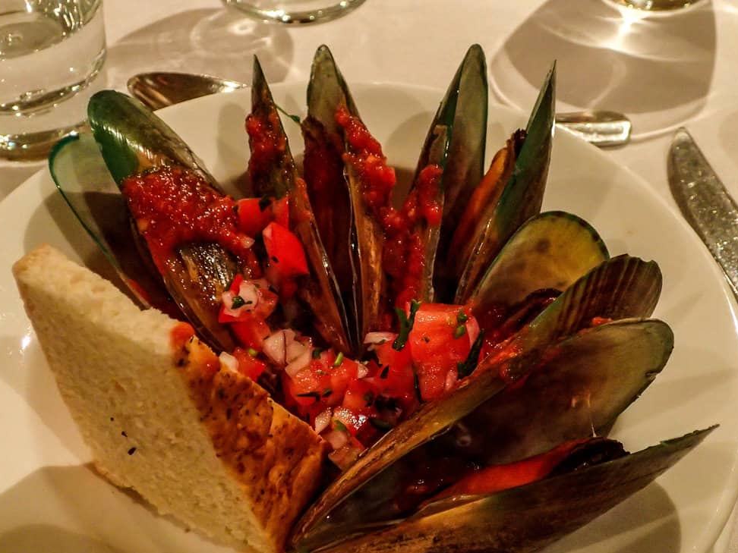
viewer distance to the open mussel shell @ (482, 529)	21 centimeters
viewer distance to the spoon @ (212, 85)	39 centimeters
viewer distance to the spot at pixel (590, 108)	40 centimeters
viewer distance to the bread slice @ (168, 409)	23 centimeters
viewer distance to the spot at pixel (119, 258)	29 centimeters
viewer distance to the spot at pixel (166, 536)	26 centimeters
